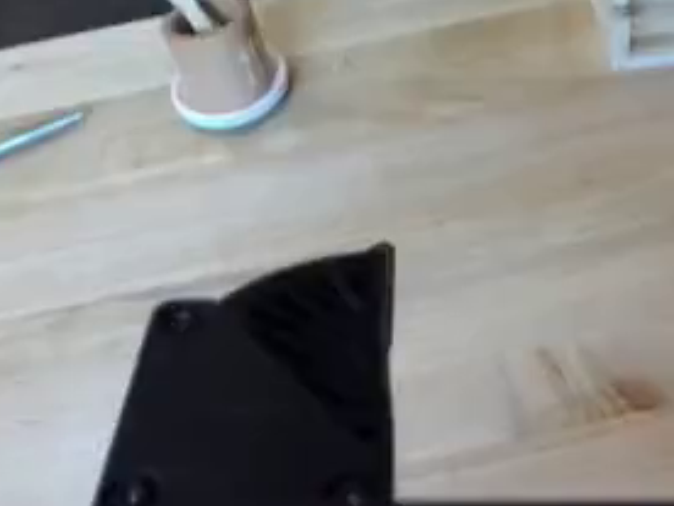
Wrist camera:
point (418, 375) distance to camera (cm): 45
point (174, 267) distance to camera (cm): 54
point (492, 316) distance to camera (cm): 46
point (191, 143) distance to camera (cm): 61
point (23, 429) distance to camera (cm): 49
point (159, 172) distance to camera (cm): 60
